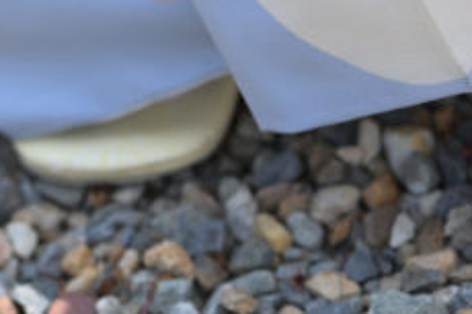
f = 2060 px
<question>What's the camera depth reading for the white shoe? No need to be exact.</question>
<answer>The white shoe appears at a camera distance of 70 centimeters.</answer>
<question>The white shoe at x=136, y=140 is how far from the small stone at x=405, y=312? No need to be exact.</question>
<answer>Straight-line distance, the small stone at x=405, y=312 to the white shoe at x=136, y=140: 13 centimeters.</answer>
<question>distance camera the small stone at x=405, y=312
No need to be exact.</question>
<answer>The distance between the lens and the small stone at x=405, y=312 is 63 centimeters.</answer>
